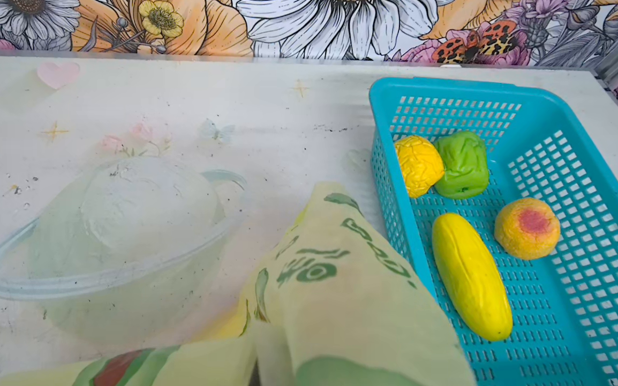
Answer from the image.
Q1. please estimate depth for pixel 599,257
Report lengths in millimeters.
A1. roughly 432 mm

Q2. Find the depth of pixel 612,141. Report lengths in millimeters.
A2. roughly 628 mm

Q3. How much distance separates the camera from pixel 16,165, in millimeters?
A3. roughly 385 mm

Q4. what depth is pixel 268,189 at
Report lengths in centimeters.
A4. roughly 44.2 cm

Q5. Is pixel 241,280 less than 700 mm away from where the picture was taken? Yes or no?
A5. yes

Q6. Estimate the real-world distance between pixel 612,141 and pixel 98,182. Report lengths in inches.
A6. roughly 30.6 in

